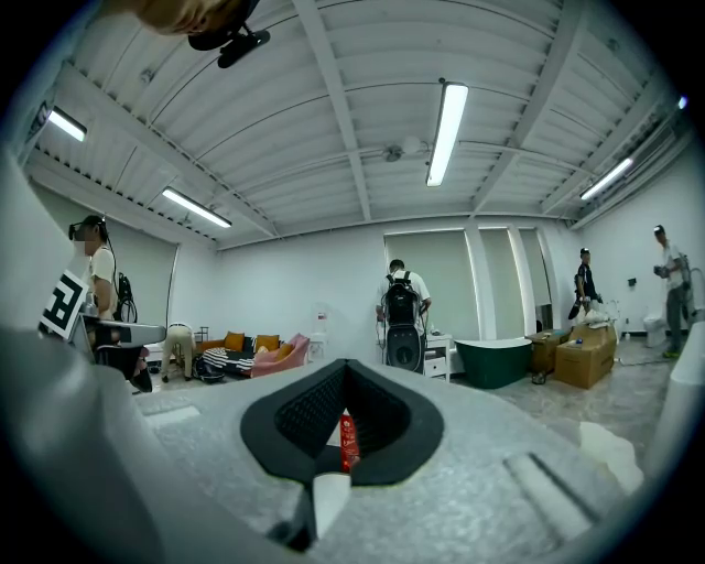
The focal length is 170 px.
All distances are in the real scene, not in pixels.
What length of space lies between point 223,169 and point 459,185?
3355 millimetres

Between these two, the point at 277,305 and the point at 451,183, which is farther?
the point at 277,305

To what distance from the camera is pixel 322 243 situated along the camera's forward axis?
123.31 inches

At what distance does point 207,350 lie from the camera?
96.14 inches

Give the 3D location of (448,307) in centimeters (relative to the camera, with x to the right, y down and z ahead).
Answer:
(169.2, 49.5, 254.4)

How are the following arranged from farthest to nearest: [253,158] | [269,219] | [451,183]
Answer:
[269,219], [451,183], [253,158]

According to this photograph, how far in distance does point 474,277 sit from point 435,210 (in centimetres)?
135.1

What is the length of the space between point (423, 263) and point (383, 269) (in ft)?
2.369

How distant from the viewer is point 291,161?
170.5 centimetres

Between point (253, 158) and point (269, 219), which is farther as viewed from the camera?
point (269, 219)

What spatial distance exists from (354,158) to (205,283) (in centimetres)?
415.8

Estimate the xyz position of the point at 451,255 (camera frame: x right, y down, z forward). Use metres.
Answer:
(1.845, -0.426, 2.711)

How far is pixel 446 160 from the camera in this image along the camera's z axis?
1325mm

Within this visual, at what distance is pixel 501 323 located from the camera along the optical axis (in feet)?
7.413

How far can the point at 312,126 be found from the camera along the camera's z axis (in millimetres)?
1283

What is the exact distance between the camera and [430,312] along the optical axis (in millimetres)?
2587

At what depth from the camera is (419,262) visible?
9.149 ft

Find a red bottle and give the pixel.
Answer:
[346, 441]
